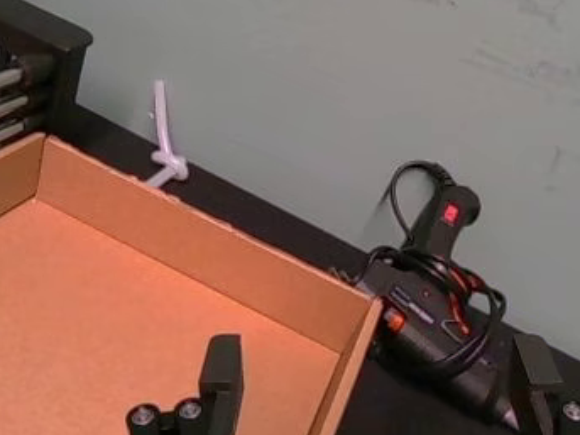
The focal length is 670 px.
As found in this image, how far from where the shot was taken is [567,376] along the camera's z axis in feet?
1.30

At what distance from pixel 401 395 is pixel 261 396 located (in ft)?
0.24

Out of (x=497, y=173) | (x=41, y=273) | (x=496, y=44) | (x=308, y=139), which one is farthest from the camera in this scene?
(x=308, y=139)

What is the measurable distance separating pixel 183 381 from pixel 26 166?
0.462 feet

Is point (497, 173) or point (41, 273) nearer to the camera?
point (41, 273)

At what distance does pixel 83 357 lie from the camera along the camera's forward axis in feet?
0.99

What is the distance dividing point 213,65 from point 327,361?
0.663ft

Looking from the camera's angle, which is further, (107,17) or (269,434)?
(107,17)

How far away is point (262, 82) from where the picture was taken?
0.42 metres

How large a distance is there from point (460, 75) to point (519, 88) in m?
0.03

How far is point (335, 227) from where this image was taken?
0.45 meters

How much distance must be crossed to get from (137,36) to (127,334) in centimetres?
21.2

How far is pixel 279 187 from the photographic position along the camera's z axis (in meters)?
0.45

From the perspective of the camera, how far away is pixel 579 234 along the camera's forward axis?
0.39m

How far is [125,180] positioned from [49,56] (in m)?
0.07

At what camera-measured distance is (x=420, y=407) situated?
0.34 meters

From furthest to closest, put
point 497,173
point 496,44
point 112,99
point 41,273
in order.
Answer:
1. point 112,99
2. point 497,173
3. point 496,44
4. point 41,273

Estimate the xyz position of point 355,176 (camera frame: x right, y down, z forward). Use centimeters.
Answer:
(4.2, -2.6, 42.4)

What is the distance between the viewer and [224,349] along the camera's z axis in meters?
0.18

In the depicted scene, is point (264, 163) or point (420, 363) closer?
point (420, 363)

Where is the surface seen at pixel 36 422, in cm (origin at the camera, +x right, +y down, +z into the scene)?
(-9.6, 7.7, 27.2)

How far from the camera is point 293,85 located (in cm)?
41.3

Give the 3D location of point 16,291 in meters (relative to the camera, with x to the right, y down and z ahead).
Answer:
(-0.124, 0.033, 0.321)
